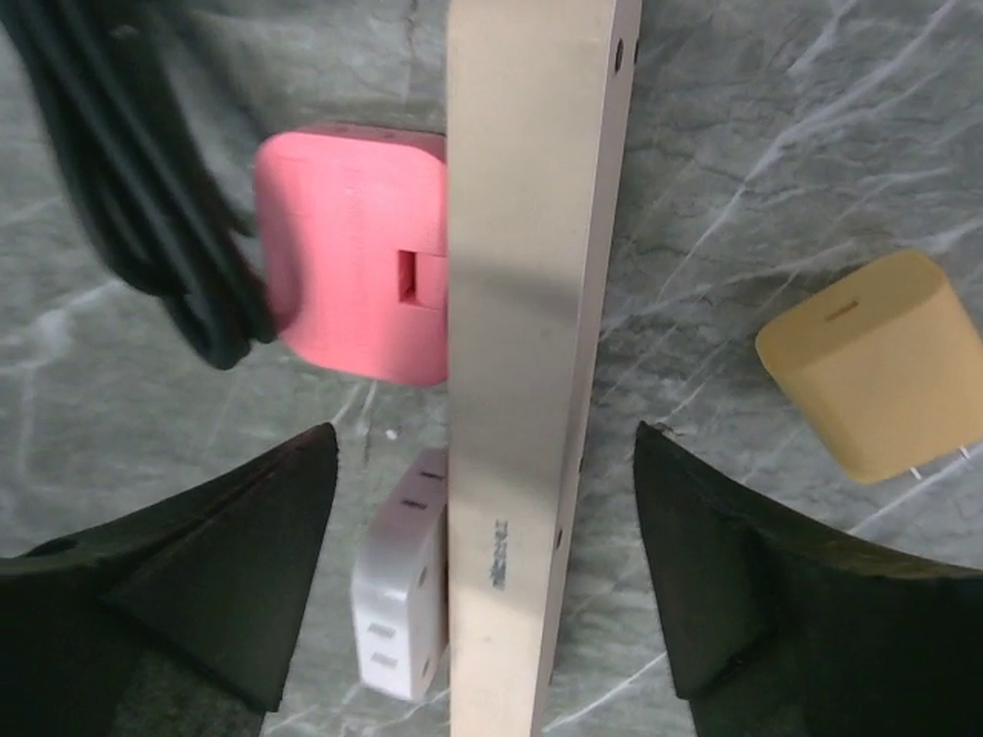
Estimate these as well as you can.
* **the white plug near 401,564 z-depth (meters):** 0.15
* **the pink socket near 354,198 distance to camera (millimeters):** 143
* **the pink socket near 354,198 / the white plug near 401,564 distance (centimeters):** 9
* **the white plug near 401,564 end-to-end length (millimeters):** 62
